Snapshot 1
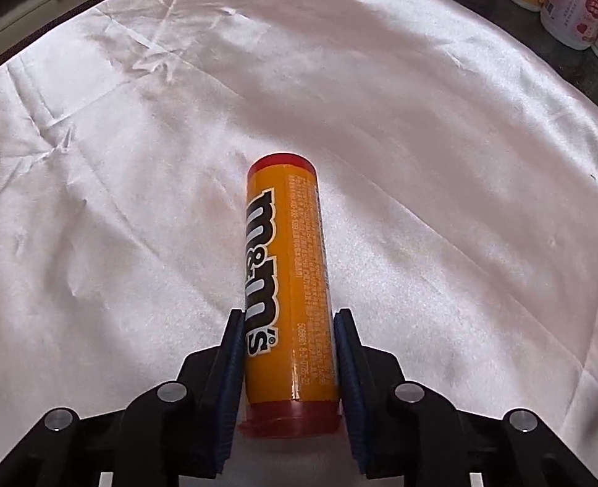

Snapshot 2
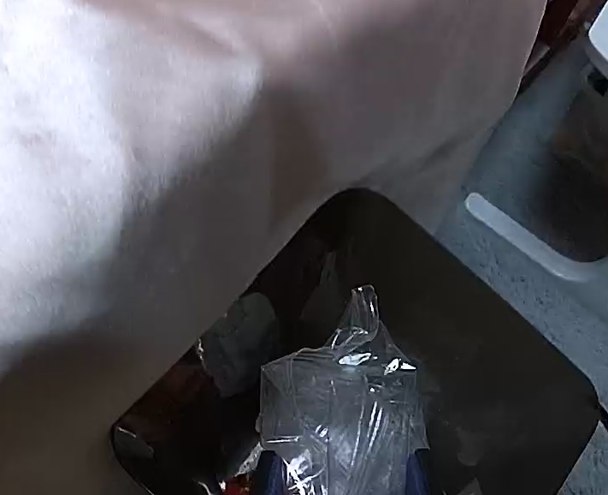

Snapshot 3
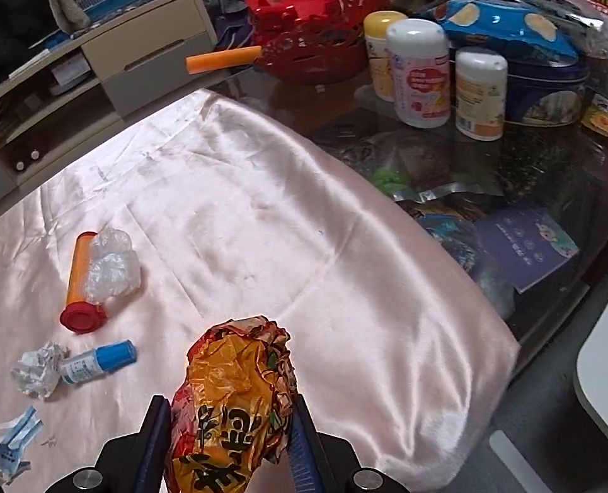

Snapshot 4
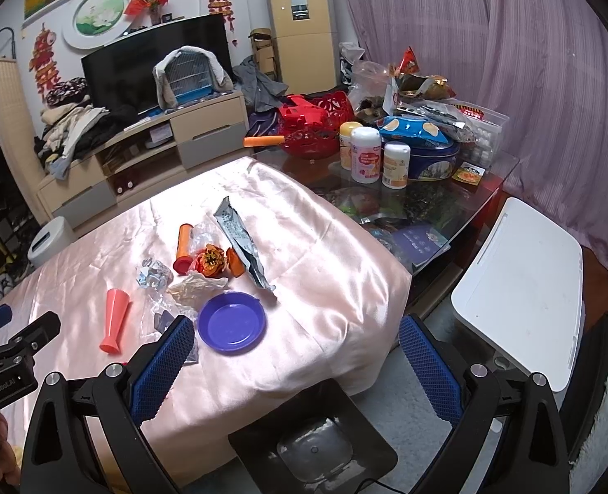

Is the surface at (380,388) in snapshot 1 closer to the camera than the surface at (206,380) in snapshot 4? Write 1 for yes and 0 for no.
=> 1
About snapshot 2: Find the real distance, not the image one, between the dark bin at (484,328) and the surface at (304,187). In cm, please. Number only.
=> 14.3
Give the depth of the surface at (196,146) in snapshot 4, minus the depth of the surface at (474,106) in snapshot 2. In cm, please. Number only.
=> 113.7
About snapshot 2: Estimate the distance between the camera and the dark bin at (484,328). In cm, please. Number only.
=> 26.5
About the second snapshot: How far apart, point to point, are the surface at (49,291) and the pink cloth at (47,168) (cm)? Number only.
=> 2.5
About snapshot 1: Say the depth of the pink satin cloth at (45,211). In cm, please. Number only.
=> 15.8
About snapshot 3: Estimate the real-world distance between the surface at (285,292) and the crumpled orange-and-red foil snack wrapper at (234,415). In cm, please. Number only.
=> 16.3
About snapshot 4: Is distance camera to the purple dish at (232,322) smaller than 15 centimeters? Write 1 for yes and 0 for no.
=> 0
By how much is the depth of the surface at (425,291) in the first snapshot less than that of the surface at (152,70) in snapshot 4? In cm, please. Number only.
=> 104.4
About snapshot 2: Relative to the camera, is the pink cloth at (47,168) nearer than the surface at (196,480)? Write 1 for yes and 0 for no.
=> 1
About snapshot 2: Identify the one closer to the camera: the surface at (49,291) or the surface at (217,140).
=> surface at (49,291)
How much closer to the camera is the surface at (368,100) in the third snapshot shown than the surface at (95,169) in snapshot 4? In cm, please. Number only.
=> 62.3
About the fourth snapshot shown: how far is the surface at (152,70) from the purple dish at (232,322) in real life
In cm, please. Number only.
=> 184.9
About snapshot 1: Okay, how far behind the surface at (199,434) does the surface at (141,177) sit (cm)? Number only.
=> 9.6
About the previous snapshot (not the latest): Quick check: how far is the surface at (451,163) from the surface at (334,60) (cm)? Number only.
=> 18.0
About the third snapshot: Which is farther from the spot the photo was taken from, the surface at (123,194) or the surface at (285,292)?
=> surface at (123,194)
